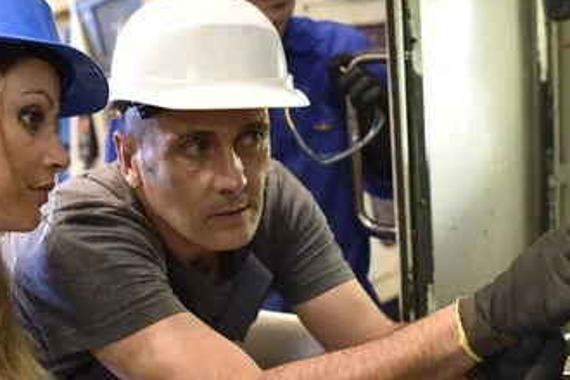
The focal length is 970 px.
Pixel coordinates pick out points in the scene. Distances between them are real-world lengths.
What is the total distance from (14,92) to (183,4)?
0.90 ft

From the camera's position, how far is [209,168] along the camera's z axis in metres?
1.28

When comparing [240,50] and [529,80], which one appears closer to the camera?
[240,50]

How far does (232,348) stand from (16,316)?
1.05 feet

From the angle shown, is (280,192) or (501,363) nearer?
(501,363)

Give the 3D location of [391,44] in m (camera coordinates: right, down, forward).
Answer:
(0.13, -0.18, 1.19)

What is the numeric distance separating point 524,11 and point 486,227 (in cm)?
38

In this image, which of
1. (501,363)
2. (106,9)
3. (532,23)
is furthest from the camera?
(106,9)

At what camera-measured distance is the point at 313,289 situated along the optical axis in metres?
1.51

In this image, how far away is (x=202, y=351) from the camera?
44.1 inches

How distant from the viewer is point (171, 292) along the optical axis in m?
1.20

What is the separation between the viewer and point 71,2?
9.13 ft

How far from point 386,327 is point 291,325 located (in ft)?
0.79

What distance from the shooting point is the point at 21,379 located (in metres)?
1.19

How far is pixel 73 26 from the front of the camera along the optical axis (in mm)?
2818

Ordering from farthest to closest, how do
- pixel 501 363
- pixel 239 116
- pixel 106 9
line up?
pixel 106 9
pixel 239 116
pixel 501 363

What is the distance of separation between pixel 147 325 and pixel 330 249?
46 cm

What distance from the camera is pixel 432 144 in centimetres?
125

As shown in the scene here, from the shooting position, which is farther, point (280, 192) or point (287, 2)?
point (287, 2)

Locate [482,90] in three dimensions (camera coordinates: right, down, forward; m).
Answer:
(0.29, -0.15, 1.41)

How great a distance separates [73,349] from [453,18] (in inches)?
26.2

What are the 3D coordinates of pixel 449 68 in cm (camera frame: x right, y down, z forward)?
(22, -17, 130)

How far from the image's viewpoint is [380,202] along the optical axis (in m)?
2.09
